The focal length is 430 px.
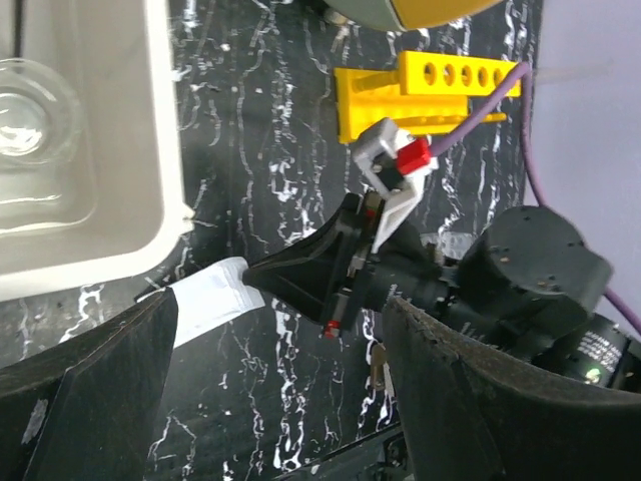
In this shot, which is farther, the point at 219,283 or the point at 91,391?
the point at 219,283

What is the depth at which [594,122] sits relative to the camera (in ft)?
2.42

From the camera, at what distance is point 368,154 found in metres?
0.27

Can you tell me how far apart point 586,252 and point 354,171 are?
0.948 feet

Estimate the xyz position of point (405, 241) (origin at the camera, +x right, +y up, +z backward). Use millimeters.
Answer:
(59, 0, -311)

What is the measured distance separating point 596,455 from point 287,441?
47.9 centimetres

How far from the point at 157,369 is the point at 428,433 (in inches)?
2.99

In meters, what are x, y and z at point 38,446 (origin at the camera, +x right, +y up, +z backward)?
(-0.043, -0.032, -0.062)

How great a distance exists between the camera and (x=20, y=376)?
7.0 cm

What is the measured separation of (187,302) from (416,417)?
294 mm

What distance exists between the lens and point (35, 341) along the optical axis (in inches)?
11.88

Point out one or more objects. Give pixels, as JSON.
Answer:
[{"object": "clear glass beaker", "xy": [17, 114]}]

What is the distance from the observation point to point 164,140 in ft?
0.68

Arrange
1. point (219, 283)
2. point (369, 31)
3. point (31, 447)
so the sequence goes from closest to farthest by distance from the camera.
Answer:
point (31, 447) → point (219, 283) → point (369, 31)

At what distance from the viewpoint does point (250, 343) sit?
0.43 metres

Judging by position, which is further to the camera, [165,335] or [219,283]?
[219,283]

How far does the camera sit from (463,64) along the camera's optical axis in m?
0.46

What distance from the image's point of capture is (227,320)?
1.348 ft
